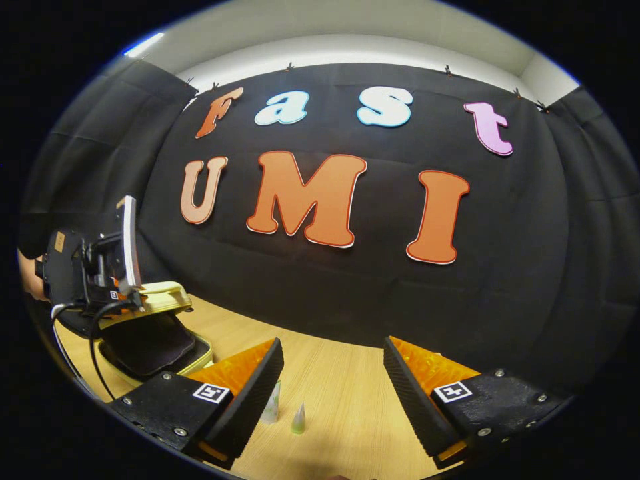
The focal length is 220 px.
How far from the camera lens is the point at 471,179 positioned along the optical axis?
49.9cm

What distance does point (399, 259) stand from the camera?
564mm

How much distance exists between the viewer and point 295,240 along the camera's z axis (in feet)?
2.072

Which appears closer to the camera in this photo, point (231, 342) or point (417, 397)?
point (417, 397)

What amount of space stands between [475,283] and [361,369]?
44.6 cm

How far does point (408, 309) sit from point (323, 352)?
30.1 centimetres

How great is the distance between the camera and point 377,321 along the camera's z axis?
0.600 metres

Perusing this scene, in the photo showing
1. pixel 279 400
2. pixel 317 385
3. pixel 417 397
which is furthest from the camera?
pixel 317 385

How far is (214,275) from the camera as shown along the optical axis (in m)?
0.747

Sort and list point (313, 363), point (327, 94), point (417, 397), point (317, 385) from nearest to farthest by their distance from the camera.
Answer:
point (417, 397), point (317, 385), point (313, 363), point (327, 94)

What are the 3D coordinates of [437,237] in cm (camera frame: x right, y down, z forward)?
(32.6, -0.9, 53.4)

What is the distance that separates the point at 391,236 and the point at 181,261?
2.785ft

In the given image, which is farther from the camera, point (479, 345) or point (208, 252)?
point (208, 252)

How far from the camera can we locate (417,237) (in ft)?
1.796

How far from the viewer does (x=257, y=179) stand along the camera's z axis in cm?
67.0

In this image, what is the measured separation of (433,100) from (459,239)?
0.559 meters

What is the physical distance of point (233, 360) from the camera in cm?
10.4

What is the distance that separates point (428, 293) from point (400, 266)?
0.129 m

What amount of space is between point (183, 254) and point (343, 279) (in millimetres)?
687

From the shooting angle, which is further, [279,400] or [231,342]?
[231,342]

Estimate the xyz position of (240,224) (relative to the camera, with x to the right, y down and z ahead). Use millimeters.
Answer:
(-269, -61, 685)

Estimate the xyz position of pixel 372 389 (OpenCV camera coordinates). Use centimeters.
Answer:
(12.8, 43.1, 40.8)

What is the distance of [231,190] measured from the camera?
2.296 ft
